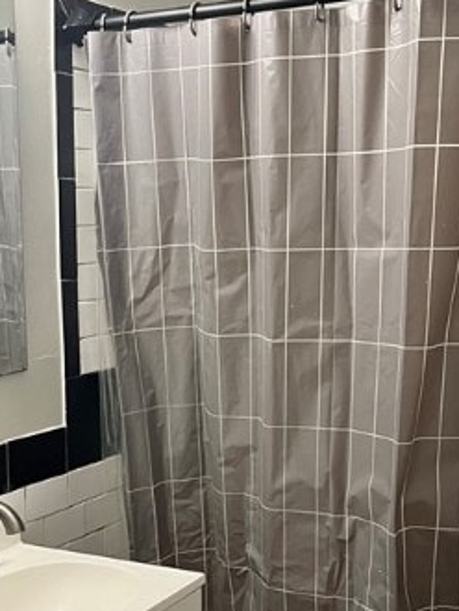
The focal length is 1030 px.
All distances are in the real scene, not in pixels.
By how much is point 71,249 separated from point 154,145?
278 millimetres

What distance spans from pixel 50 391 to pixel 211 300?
1.28 feet

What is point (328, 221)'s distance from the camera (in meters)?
2.10

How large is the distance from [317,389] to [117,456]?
51cm

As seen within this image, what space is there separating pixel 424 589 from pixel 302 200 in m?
0.81

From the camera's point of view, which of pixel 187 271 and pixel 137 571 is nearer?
pixel 137 571

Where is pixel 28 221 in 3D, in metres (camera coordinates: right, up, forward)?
(-0.40, 0.17, 2.08)

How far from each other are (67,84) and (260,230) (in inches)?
19.8

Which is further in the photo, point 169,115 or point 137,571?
point 169,115

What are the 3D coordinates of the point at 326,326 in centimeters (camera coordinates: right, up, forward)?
(19, -5, 211)

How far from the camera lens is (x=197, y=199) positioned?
7.23 ft

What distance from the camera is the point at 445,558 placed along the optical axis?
204cm

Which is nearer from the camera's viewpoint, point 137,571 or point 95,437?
point 137,571

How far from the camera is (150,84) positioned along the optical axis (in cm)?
222

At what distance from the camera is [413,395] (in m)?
2.00

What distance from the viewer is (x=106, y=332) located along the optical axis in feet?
7.59

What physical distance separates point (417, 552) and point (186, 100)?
1026 millimetres

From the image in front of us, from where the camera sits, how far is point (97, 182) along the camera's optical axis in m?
2.27

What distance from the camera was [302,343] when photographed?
212cm

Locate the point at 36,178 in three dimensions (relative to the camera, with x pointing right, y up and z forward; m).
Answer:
(-0.39, 0.25, 2.10)

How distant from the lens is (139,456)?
2.30 metres
